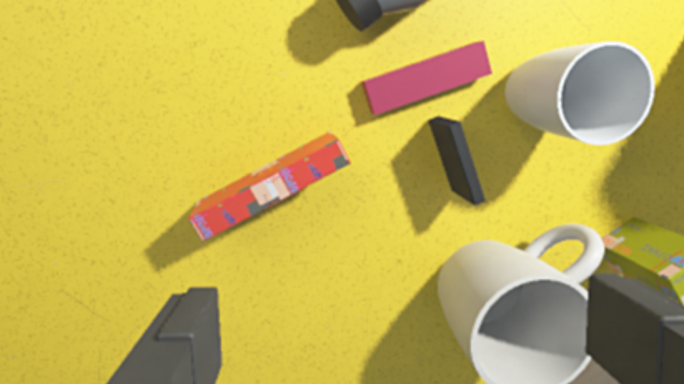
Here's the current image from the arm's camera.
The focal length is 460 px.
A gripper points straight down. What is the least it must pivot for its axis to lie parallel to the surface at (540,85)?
Approximately 2 degrees
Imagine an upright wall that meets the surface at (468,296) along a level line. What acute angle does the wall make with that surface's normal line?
Approximately 88 degrees
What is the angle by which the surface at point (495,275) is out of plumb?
Approximately 1 degree
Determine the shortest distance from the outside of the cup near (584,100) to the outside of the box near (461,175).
Approximately 4.0 cm
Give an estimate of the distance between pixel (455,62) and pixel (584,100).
Approximately 8.4 cm
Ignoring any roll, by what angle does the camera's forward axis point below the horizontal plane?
Approximately 73 degrees
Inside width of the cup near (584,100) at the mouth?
Approximately 4.9 cm
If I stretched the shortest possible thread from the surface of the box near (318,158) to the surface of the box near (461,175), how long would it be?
Approximately 5.9 cm
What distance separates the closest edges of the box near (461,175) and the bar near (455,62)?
Approximately 1.6 cm
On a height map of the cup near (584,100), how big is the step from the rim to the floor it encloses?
Approximately 6.1 cm
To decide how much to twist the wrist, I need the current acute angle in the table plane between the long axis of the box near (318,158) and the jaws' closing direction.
Approximately 26 degrees
